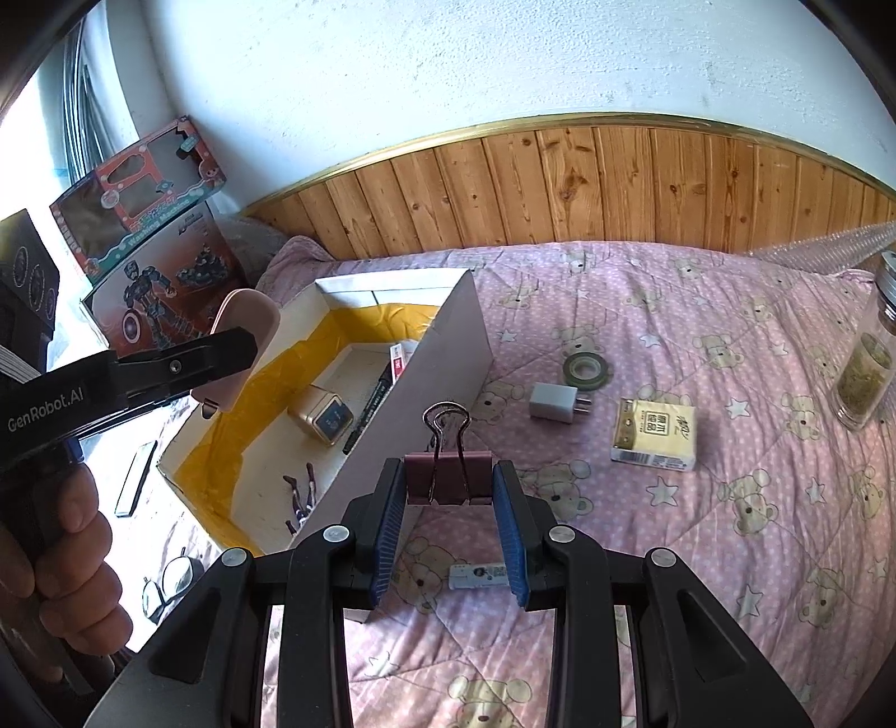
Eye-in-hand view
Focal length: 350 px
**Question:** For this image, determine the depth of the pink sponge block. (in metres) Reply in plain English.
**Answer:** I don't see any pink sponge block in this image.

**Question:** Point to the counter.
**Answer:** I can't find the counter in this picture.

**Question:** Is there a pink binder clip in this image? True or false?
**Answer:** true

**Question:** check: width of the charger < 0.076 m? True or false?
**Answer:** true

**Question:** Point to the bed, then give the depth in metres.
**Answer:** (700, 504), 0.208 m

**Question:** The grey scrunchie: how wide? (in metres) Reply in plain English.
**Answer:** I don't see a grey scrunchie.

